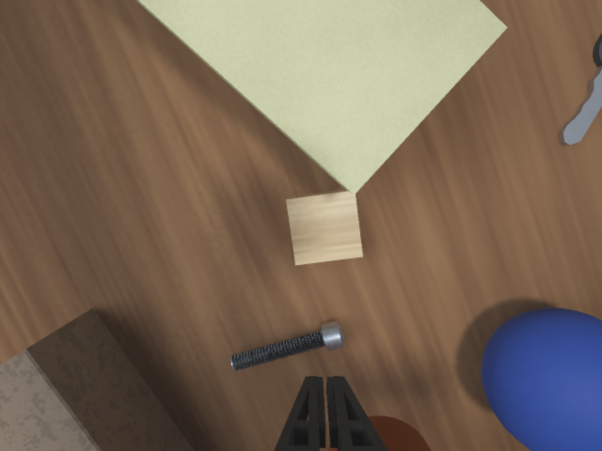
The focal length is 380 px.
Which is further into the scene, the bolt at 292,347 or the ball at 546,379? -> The bolt.
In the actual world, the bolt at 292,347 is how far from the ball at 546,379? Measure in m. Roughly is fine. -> Roughly 0.10 m.
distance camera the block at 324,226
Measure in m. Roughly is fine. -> Roughly 0.16 m.
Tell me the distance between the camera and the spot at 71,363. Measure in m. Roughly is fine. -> Roughly 0.15 m.
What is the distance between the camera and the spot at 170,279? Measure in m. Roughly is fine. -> Roughly 0.18 m.
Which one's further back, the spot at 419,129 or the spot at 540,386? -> The spot at 419,129.
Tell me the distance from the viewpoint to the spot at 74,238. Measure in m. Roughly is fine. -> Roughly 0.18 m.
